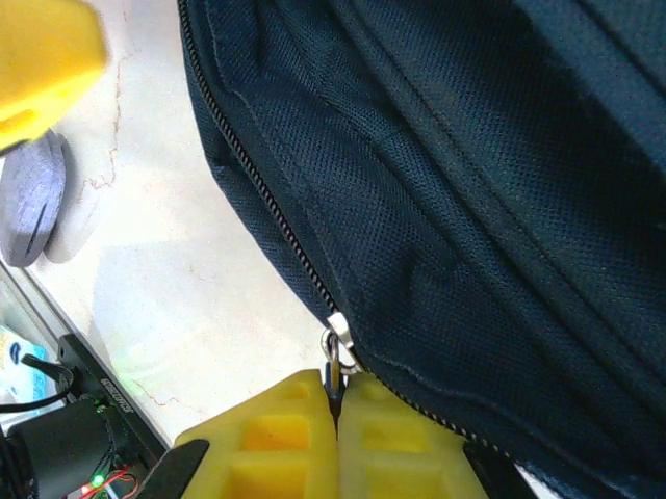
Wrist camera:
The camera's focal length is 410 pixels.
**To get the backpack at column 442, row 166 out of the picture by the longest sideways route, do I slide it left or right?**
Left

**Could the gripper sweep through the whole left half of the photo and hit the part of the backpack at column 442, row 166?**
No

